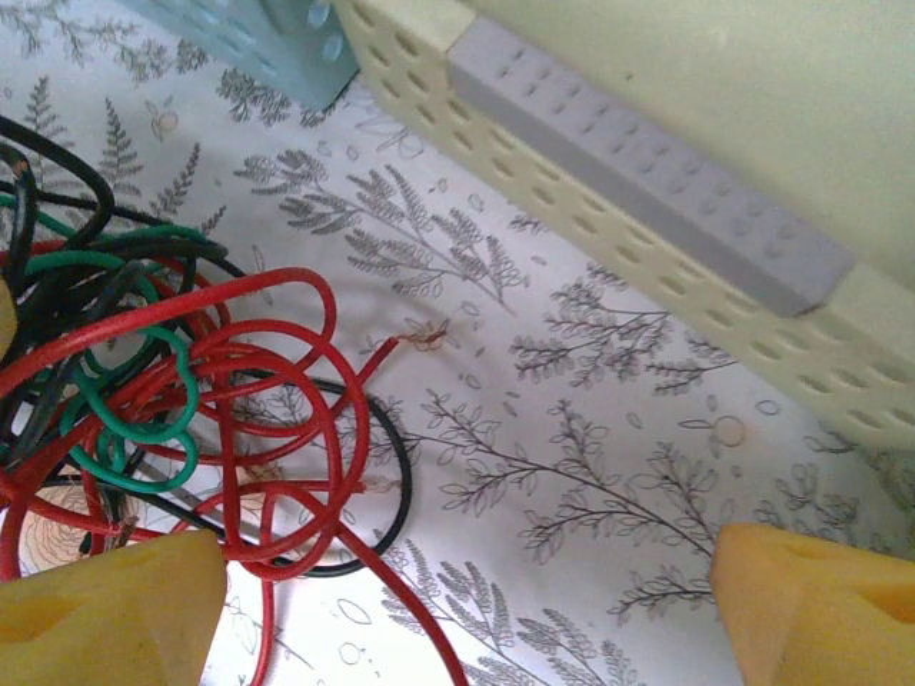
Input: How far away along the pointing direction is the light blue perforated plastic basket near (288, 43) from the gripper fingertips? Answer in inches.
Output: Approximately 4.4 inches
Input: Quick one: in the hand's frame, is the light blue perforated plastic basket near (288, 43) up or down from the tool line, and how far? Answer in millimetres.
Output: 82 millimetres up
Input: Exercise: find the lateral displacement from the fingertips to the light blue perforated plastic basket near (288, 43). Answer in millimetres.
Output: 51 millimetres to the left
